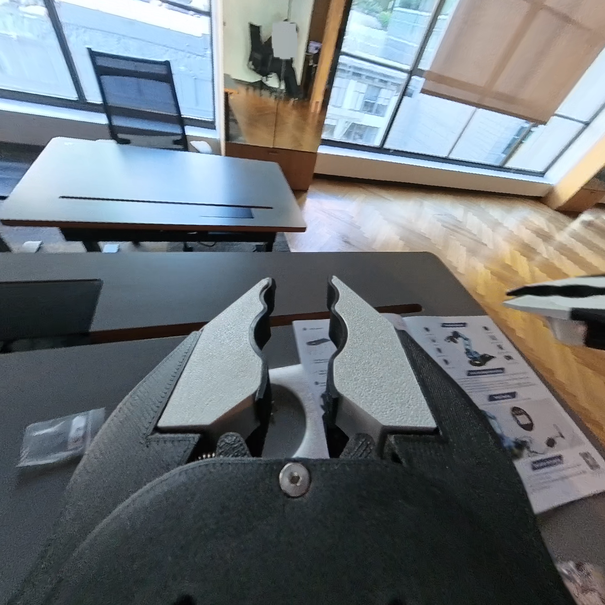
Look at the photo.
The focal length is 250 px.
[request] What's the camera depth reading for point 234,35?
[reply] 1.90 meters
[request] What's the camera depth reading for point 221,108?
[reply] 2.28 meters
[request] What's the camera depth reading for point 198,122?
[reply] 2.69 meters
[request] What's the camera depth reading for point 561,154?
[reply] 4.39 meters
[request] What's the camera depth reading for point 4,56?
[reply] 2.07 meters
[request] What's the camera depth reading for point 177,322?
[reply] 0.36 meters
